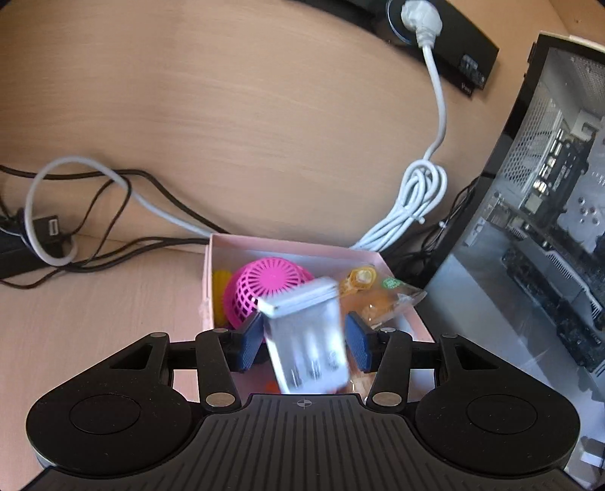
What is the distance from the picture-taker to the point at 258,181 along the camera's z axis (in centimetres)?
30.4

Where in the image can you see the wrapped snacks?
(378, 302)

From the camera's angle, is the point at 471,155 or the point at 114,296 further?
the point at 471,155

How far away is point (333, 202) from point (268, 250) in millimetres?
109

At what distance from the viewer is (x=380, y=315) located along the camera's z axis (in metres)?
0.224

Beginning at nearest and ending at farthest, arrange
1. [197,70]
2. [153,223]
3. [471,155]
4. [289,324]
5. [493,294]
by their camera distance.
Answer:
[289,324], [197,70], [493,294], [153,223], [471,155]

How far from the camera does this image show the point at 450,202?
1.194ft

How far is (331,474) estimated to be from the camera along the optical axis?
0.039 meters

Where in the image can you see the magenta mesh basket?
(265,283)

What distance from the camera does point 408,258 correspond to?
0.376 meters

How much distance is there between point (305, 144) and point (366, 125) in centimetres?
7.3

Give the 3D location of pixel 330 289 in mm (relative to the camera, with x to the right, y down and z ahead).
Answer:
(17, 19, 154)

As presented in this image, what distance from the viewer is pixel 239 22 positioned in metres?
0.197

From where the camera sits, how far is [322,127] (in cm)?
28.1

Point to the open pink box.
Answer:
(287, 244)

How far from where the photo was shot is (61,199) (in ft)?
0.792

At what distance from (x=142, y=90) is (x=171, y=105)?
36 mm

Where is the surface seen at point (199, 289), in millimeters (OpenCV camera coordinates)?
(-102, 36, 279)

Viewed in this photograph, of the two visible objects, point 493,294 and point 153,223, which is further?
point 153,223

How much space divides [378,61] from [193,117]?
0.200 m
